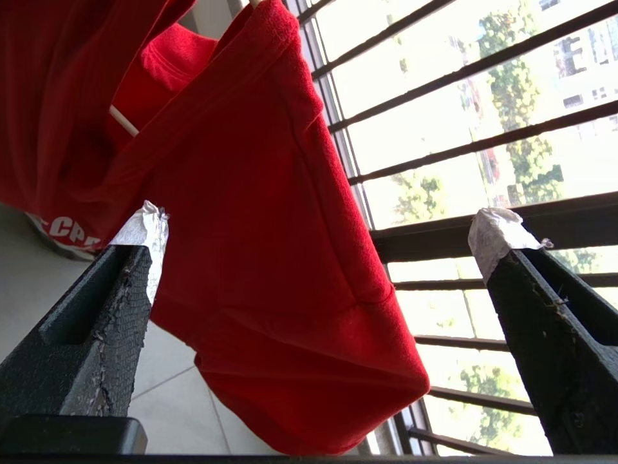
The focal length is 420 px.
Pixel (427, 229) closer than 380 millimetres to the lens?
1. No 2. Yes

1

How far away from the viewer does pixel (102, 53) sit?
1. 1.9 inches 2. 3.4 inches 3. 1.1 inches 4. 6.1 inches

4

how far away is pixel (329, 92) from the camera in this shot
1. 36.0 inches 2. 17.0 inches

1

